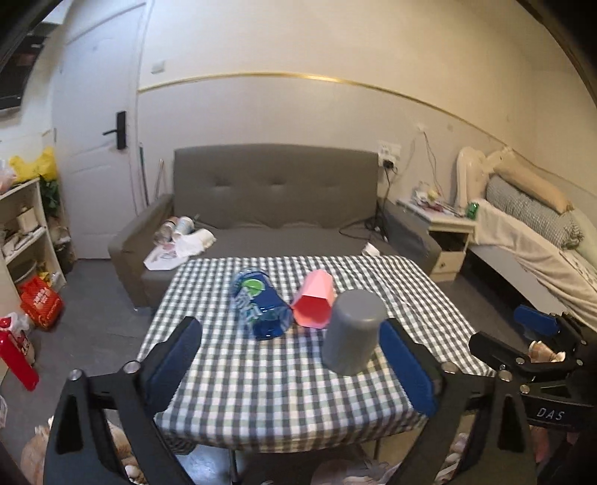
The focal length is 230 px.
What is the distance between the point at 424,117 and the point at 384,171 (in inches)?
20.33

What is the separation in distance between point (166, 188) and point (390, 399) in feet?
4.742

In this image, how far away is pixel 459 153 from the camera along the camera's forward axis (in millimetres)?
1250

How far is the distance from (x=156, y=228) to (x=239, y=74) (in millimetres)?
942

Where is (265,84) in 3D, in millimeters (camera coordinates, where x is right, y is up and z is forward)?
(-142, 933, 999)

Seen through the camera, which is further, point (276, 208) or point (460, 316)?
point (276, 208)

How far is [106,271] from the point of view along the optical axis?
1260 millimetres

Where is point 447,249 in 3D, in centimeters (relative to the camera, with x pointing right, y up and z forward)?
(108.6, 4.0, 133.1)

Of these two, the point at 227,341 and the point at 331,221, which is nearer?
the point at 227,341

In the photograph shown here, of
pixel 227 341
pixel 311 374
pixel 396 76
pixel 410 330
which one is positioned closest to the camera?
pixel 311 374

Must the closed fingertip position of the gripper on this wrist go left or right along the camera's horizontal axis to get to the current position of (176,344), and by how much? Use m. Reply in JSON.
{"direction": "left", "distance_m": 0.048}

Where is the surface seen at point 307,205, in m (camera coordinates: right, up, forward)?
(0.089, 0.267, 1.214)

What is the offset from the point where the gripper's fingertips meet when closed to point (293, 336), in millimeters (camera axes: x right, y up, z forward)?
(3, -87, 201)

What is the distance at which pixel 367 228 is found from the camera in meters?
1.258

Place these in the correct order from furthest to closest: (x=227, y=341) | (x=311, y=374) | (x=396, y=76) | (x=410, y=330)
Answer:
(x=396, y=76) > (x=410, y=330) > (x=227, y=341) > (x=311, y=374)

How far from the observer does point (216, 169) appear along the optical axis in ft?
3.653

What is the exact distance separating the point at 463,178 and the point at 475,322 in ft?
3.252

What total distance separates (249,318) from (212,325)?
3.14 inches

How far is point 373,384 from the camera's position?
0.831 feet

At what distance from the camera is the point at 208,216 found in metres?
1.174

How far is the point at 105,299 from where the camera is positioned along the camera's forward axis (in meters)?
1.026

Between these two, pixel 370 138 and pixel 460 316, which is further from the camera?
pixel 370 138

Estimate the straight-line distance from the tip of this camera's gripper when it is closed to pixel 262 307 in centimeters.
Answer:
17.4

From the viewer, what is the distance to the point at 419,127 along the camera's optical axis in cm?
116.5

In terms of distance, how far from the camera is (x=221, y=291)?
413mm

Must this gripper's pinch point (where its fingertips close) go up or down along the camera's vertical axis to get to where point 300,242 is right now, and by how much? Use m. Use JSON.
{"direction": "up", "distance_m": 0.095}

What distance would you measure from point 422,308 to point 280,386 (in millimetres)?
309
